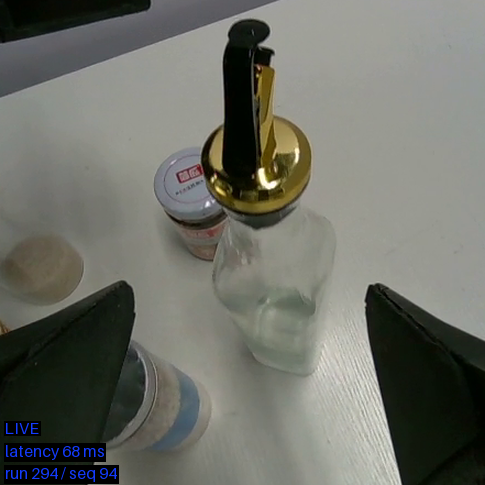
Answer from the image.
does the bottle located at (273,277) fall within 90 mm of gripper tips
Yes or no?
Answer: yes
